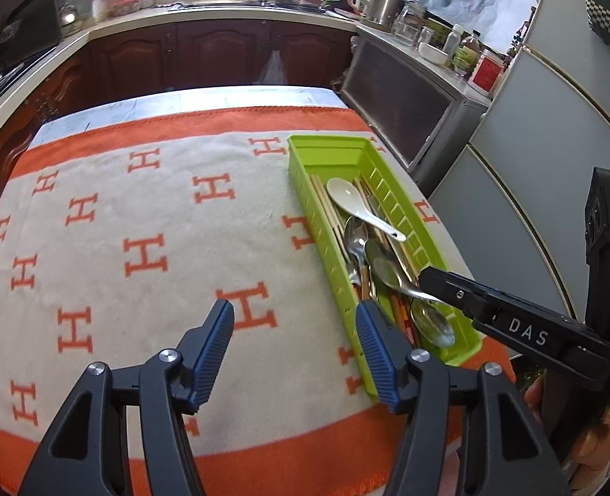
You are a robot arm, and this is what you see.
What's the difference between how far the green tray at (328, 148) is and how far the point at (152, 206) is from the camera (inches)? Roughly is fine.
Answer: 3
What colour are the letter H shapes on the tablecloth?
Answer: The H shapes are orange.
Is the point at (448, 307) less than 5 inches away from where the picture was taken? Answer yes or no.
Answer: No.
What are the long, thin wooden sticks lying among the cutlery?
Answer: They are chopsticks.
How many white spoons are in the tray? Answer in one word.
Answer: One
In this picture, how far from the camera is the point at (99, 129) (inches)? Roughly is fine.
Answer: 12
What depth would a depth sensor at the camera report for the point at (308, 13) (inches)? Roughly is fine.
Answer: 30
